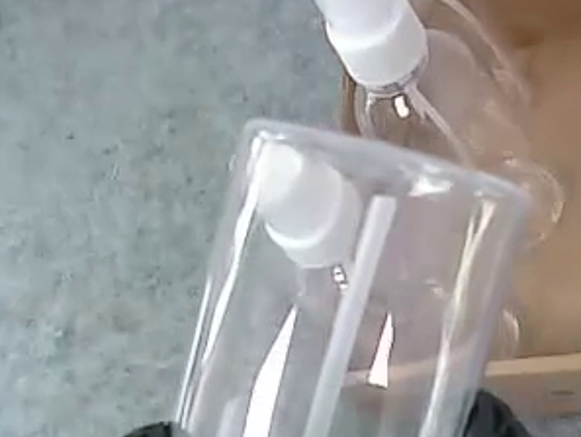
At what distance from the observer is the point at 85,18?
0.560m

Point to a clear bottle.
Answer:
[345, 318]

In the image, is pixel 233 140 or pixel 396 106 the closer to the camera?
pixel 396 106

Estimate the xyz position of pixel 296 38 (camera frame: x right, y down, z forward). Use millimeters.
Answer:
(3, -90, 456)

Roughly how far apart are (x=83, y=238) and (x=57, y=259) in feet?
0.061

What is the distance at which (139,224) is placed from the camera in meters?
0.456

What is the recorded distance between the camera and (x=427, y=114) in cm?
26.7

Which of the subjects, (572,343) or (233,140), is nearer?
(572,343)

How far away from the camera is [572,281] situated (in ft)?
0.999

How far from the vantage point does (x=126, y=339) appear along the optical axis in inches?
16.67

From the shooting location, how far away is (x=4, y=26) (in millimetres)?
598

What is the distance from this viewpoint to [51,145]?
0.524 metres

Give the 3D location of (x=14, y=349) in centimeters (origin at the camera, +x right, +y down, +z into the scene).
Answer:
(-14.3, 6.8, 46.4)

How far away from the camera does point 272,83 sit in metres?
0.450

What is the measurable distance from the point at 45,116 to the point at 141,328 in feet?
0.584

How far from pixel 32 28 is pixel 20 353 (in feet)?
0.739

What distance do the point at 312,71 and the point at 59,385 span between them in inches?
7.73
